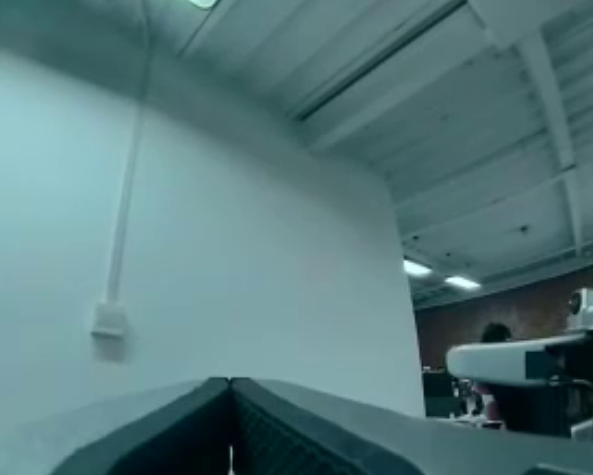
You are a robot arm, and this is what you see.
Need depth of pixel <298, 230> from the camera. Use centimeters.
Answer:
166.3 cm
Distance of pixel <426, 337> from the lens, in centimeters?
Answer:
585.8 cm
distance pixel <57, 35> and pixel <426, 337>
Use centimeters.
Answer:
648.2 cm
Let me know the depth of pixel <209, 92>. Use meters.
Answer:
1.515 m
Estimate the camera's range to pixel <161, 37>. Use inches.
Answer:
52.4 in
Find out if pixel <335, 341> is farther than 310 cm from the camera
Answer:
No
